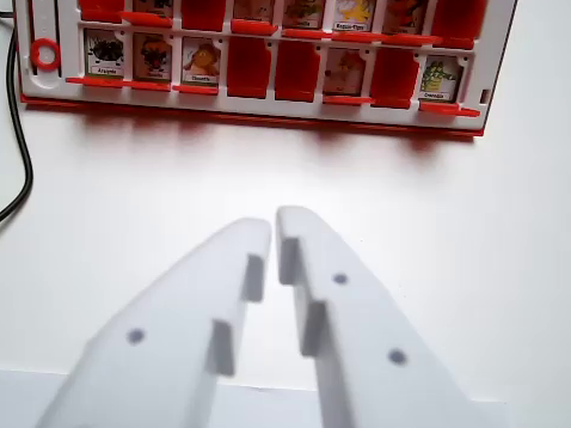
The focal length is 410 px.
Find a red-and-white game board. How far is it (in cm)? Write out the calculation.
Position in the image: (262, 86)
Opposite edges: (17, 20), (510, 20)
Size in pixels = 510 - 17 = 493 px
Physical size ≈ 30.6 cm
Depth = focal length · physical size / size in pixels = 410 · 30.6 / 493 = 25.4 cm
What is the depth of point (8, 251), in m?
0.235
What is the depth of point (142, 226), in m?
0.246
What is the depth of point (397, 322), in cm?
6.4
